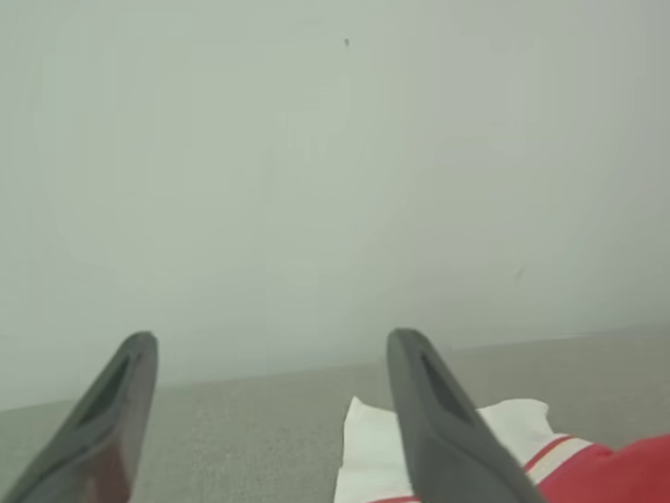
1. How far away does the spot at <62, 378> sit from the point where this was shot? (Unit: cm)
56.2 centimeters.
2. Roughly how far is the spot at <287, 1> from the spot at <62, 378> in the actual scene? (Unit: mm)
429 millimeters.
